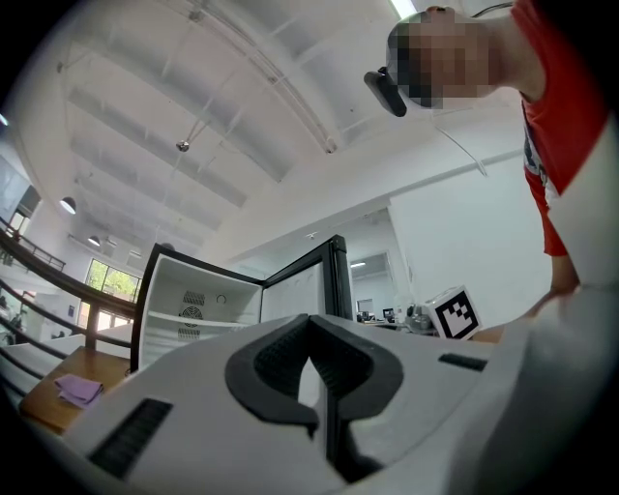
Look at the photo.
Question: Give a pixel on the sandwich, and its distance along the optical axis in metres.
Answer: I can't find the sandwich in this picture.

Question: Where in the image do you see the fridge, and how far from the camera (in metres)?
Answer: column 191, row 312, 0.5 metres

